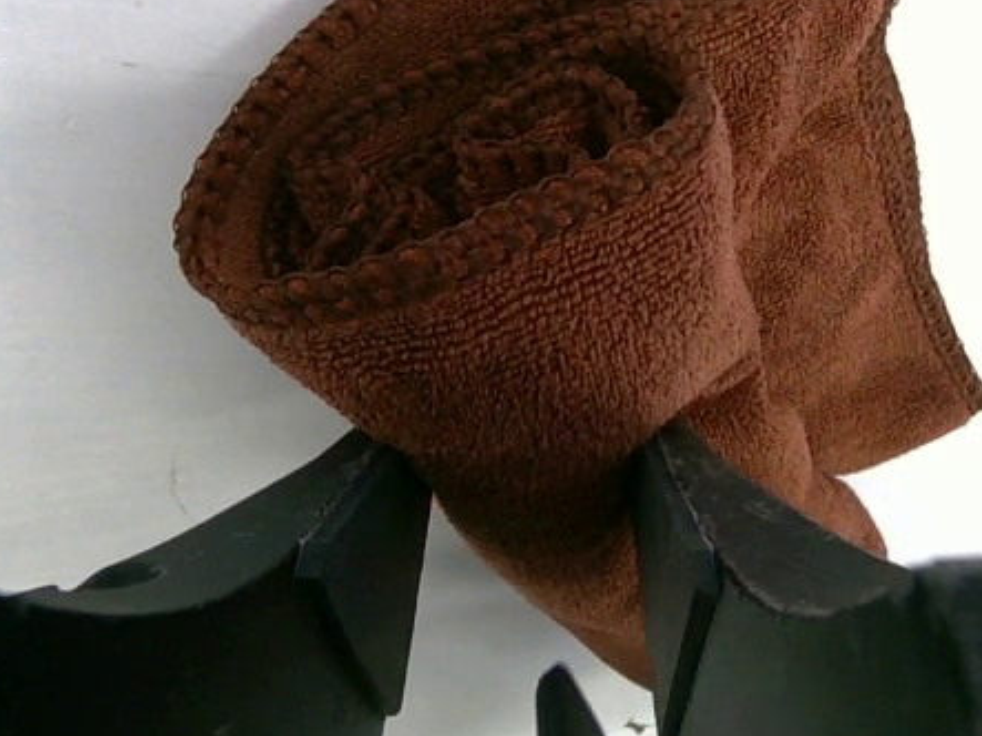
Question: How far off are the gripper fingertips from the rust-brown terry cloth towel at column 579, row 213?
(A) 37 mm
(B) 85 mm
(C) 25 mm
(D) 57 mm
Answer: D

